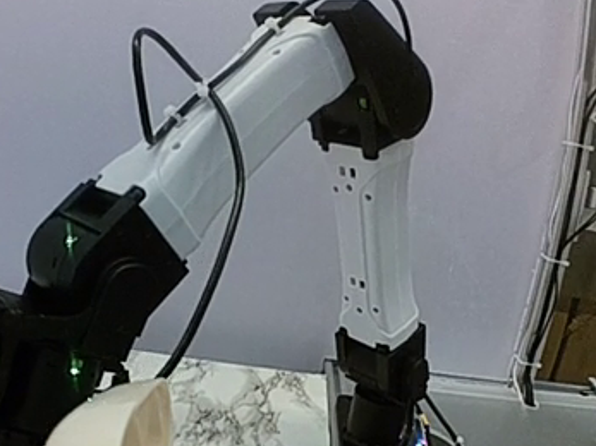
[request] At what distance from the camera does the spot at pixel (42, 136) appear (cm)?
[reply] 75 cm.
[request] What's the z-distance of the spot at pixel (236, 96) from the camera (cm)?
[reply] 34 cm.
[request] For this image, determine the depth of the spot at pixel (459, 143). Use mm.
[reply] 745 mm.
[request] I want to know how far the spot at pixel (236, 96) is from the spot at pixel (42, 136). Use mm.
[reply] 528 mm.
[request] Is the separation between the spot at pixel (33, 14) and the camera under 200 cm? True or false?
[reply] True.
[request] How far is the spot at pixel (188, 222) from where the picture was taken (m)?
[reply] 0.31 m.
